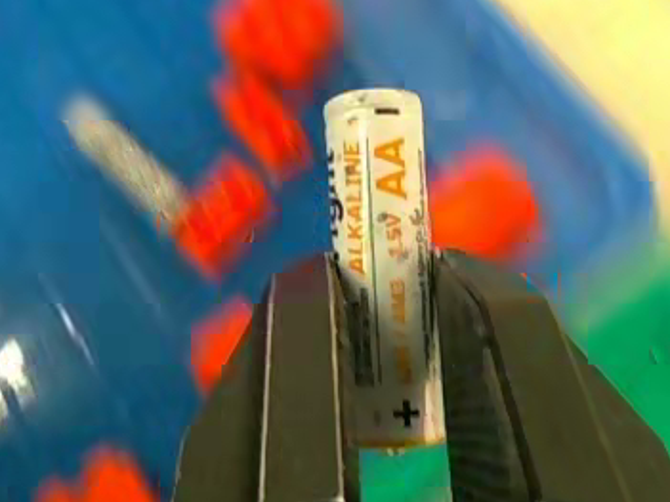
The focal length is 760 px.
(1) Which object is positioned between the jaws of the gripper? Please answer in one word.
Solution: Battery
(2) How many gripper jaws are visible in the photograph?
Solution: Two gripper jaws.
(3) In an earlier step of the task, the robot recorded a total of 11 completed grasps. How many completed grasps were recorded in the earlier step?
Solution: The robot recorded 11 completed grasps.
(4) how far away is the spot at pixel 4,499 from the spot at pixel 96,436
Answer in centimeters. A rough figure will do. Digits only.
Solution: 3
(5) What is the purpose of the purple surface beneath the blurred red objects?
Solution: The surface is blue, not purple.
